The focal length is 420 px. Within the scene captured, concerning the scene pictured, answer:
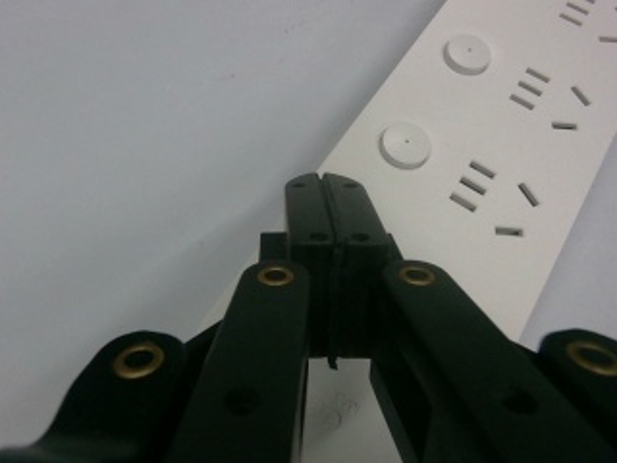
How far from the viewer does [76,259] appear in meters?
0.137

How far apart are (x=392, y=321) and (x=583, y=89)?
11.6 centimetres

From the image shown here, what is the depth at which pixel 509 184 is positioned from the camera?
12.4 centimetres

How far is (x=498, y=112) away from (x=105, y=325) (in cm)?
14.1

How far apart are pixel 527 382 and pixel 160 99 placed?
15.6cm

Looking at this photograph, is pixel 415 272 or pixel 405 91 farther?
pixel 405 91

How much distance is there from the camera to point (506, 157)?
127 millimetres

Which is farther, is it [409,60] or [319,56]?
[319,56]

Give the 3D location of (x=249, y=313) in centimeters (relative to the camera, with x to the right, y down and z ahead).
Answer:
(-1.0, 1.3, 6.7)

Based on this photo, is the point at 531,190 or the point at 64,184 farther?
the point at 64,184

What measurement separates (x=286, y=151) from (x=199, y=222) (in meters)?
0.042

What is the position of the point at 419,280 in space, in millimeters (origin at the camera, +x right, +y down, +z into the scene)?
(20, 9, 77)

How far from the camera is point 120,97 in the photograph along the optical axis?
0.163 metres

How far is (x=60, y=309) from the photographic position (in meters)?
0.131

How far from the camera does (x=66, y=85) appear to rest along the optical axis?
0.164m

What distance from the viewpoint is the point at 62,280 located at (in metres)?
0.134

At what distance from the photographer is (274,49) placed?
6.89 inches
